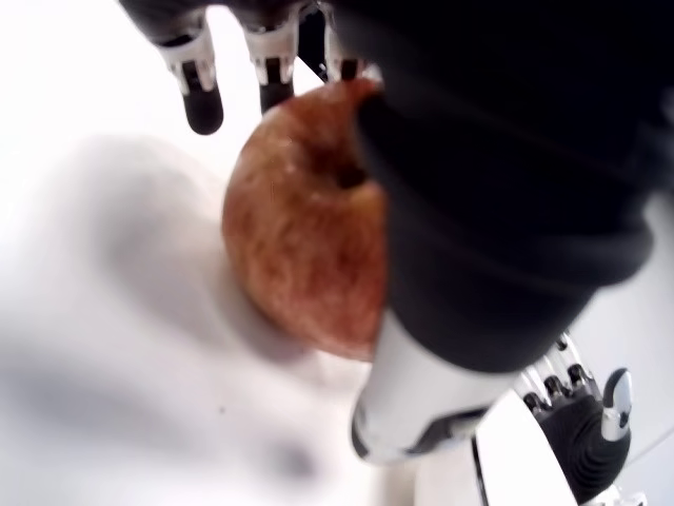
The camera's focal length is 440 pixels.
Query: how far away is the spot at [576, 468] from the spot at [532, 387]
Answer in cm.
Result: Roughly 8.1 cm.
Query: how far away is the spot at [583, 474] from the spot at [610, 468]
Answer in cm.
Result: Roughly 1.8 cm.
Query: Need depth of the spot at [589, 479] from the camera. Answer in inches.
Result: I'd say 7.8 in.
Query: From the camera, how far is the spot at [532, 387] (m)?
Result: It's 0.279 m away.
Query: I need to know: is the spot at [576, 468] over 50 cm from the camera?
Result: Nope.
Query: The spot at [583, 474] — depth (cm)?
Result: Somewhere near 20.1 cm.
